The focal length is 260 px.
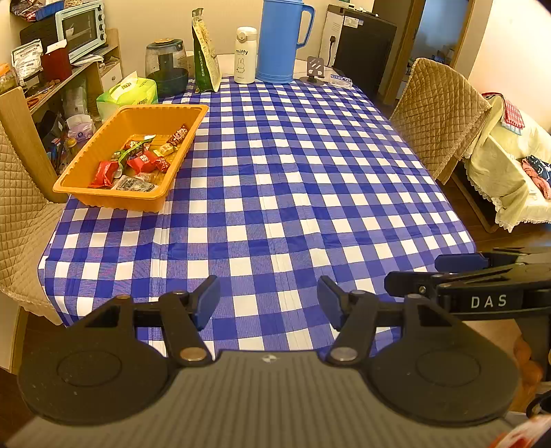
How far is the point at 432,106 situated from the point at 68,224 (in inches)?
49.66

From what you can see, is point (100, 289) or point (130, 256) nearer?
point (100, 289)

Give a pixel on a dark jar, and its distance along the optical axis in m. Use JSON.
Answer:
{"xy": [167, 71], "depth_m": 0.573}

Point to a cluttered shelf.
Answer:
(60, 91)

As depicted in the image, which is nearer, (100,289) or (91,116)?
(100,289)

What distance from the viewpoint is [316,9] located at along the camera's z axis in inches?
42.57

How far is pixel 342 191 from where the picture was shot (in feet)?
1.475

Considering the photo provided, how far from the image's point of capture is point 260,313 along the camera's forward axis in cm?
29.4

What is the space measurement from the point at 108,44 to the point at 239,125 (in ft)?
4.183

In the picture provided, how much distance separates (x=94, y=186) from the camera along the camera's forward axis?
1.245 ft

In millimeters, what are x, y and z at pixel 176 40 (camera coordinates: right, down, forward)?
(-251, -482, 545)

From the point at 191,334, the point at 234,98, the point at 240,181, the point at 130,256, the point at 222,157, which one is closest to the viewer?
the point at 191,334

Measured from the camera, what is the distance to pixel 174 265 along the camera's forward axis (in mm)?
321

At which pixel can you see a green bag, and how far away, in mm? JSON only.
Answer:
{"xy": [205, 59], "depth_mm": 587}

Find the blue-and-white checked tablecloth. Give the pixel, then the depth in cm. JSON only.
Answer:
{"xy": [293, 179], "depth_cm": 44.9}

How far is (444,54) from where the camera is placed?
2998 mm

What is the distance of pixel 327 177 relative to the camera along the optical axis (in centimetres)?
47.0

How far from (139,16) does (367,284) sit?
63.89 inches

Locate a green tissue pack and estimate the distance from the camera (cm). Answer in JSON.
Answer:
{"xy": [127, 95], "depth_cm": 48.9}

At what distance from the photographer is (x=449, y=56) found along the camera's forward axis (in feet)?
9.534

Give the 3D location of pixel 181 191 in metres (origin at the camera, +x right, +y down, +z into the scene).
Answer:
(-0.145, -0.044, 0.407)

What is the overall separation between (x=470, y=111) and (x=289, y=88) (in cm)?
69.6

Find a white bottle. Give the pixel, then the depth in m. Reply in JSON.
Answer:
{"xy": [245, 55], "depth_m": 0.650}
